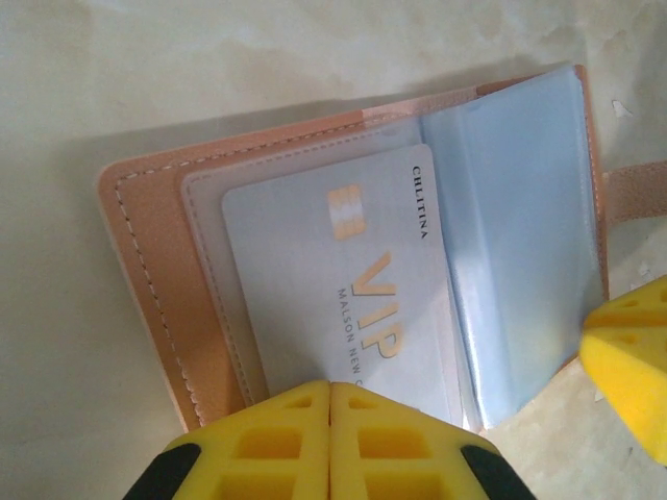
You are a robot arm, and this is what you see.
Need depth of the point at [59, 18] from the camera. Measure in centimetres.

7.1 centimetres

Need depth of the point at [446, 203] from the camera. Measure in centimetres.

10.5 centimetres

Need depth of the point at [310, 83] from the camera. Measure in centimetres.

9.6 centimetres

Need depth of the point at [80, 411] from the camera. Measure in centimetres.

7.6 centimetres

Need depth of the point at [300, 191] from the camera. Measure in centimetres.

8.4 centimetres

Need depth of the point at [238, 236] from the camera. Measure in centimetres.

8.0 centimetres

